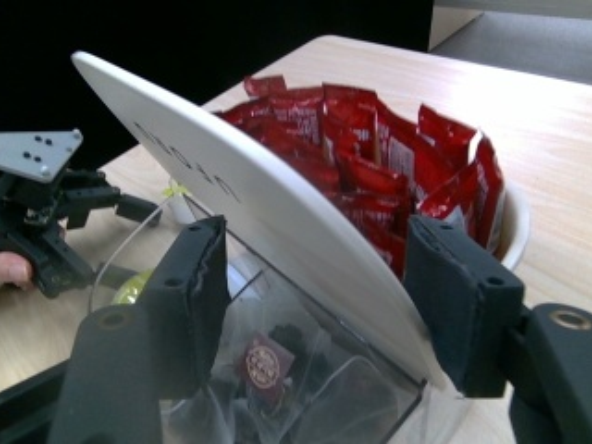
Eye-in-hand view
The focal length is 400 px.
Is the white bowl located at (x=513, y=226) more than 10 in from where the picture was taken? No
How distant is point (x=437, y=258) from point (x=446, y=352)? 0.8 in
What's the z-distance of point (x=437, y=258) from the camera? 3.4 in
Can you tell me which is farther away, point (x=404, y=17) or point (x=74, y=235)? Point (x=404, y=17)
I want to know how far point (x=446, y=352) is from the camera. 3.4 in
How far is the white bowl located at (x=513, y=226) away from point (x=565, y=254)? 7.0 in
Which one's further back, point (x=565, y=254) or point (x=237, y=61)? Point (x=237, y=61)
